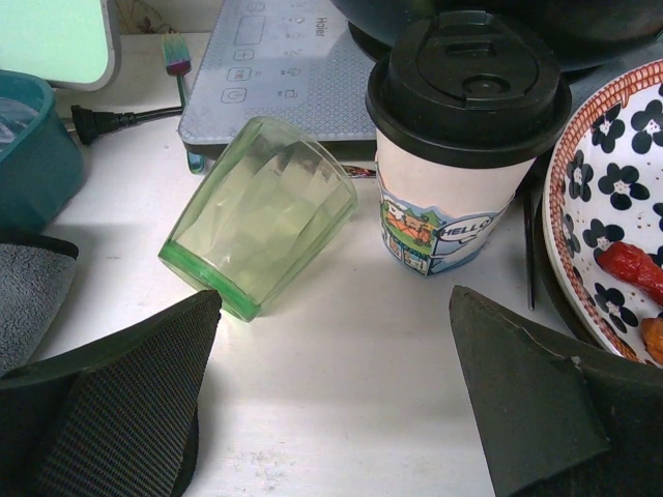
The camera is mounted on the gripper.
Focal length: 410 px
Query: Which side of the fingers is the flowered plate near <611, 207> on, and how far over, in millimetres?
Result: 158 millimetres right.
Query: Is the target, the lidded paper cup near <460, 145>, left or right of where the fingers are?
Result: Right.
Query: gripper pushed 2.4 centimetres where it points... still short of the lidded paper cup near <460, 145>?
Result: Yes.
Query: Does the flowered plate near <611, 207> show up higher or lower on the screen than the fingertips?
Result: Higher.
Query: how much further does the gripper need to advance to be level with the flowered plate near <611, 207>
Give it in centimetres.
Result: Around 7.9 centimetres.
